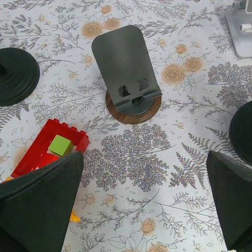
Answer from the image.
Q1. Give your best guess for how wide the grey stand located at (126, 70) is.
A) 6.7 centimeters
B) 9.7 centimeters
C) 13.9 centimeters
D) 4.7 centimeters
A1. A

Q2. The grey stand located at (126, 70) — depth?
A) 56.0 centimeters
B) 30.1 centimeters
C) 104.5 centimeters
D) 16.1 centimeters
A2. B

